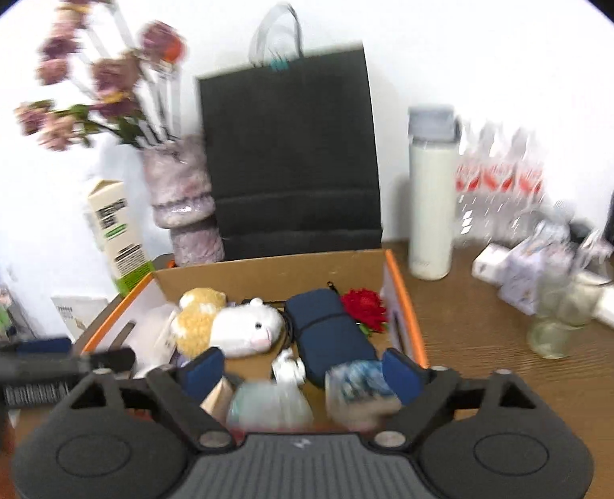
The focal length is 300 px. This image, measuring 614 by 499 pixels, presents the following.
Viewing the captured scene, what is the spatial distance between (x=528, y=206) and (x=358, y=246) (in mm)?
318

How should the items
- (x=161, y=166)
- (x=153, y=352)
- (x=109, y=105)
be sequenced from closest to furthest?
1. (x=153, y=352)
2. (x=109, y=105)
3. (x=161, y=166)

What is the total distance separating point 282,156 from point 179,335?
27.1 centimetres

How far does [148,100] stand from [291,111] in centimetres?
22.5

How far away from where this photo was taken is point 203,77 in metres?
0.376

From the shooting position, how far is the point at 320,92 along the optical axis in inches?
13.96

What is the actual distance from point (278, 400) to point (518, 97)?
571mm

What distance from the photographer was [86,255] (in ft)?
2.399

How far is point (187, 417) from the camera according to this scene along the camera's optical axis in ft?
0.192

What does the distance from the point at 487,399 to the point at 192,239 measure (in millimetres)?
503

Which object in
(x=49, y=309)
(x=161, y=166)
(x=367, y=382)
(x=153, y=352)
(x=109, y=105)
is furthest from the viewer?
(x=49, y=309)

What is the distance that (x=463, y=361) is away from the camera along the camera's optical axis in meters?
0.262

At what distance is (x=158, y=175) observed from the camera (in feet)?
1.413

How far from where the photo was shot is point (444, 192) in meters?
0.345

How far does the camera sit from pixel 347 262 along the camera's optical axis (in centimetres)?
35.7

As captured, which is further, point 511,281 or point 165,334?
point 511,281

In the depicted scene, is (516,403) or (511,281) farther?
(511,281)

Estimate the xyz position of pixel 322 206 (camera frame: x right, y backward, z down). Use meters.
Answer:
(0.022, -0.426, -0.062)

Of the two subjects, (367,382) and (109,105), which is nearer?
(367,382)

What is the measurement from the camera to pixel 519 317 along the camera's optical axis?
300 millimetres

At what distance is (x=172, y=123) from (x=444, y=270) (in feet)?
1.537

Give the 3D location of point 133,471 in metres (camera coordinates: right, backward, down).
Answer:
(-0.032, -0.036, 0.040)

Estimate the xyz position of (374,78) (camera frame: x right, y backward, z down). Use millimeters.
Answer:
(109, -421, -282)
